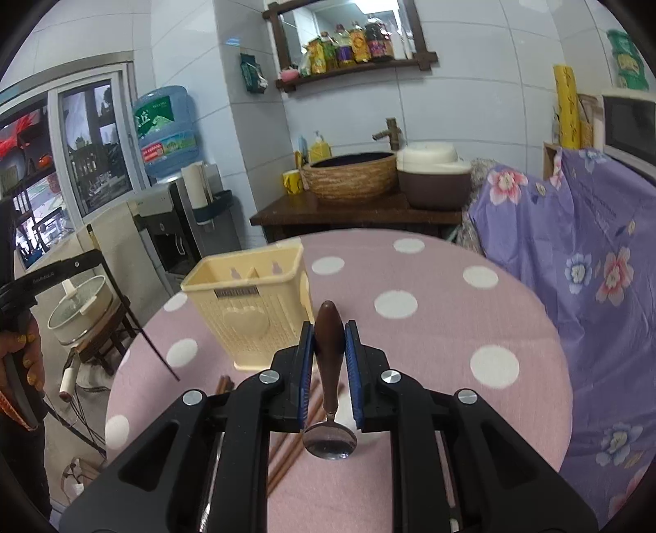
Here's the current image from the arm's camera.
Input: Compare the depth of the holder near column 251, row 308 and the spoon near column 328, row 348. Which is farther?
Output: holder
Input: Depth to the spot at pixel column 281, row 137, please. Answer in inches. Number only.
Output: 44.8
Input: Range to the spot at pixel column 144, row 285, in inches? Number only.
Output: 38.2
